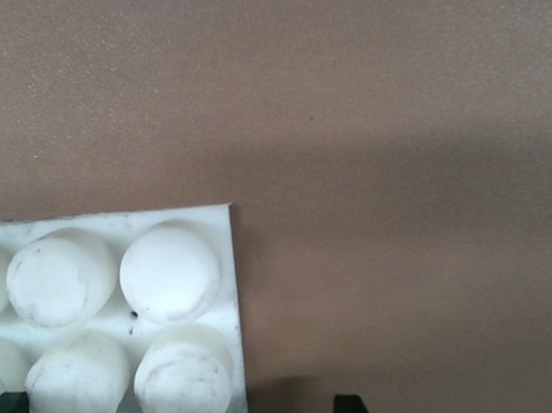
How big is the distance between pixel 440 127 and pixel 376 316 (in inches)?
2.29

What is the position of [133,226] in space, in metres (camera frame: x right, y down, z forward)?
(-0.042, 0.006, 0.149)

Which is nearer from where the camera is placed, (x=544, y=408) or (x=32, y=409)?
(x=32, y=409)

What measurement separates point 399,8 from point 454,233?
0.214 feet

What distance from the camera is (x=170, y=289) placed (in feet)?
0.439

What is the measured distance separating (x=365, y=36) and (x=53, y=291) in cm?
11.0

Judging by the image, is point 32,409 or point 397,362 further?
point 397,362

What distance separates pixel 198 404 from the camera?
0.456ft

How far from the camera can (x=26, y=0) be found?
0.143m

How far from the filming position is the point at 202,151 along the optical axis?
150 mm

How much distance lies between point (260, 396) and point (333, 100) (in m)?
0.093

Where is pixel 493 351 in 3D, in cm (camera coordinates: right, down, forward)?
(6.4, 4.4, 16.1)

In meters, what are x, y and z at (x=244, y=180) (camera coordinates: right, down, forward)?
(-0.010, -0.007, 0.152)

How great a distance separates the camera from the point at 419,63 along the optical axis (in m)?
0.150

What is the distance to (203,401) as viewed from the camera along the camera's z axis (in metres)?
0.139

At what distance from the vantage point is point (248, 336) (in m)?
0.159

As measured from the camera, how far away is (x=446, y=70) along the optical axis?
0.150 m

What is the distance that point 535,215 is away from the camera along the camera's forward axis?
0.513 feet

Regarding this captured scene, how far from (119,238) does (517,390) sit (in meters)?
0.128

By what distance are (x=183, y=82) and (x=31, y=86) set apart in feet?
0.147
